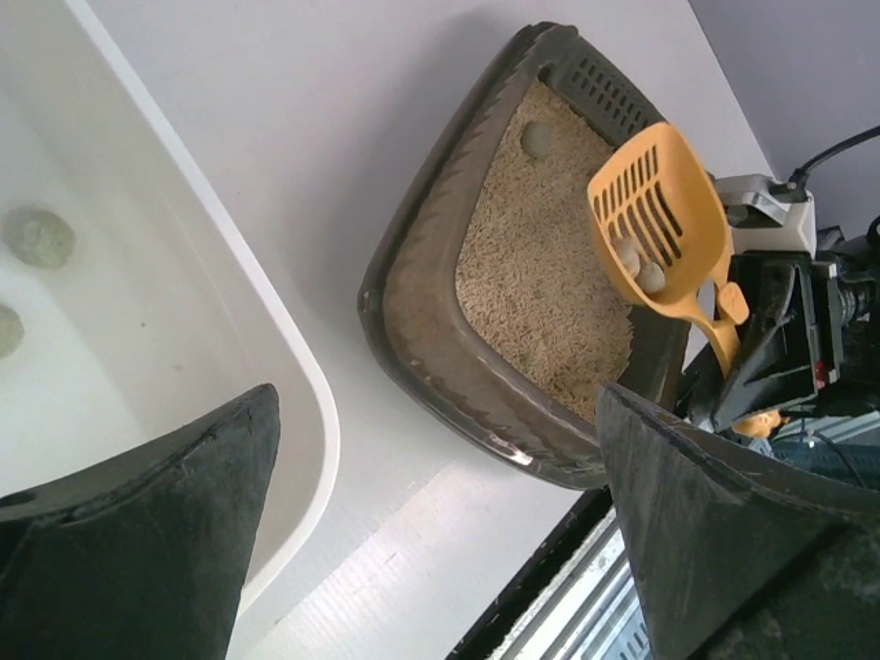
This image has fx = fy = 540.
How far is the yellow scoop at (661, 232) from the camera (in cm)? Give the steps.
Physical size ≈ 17.0 cm
Edges: (619, 150), (731, 365)
Size in pixels = √((731 - 619)² + (365 - 150)²) = 242 px
Depth = focal length · physical size / size in pixels = 540 · 17.0 / 242 = 37.9 cm
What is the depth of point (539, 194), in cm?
48.1
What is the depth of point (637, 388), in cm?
45.0
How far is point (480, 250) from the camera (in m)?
0.45
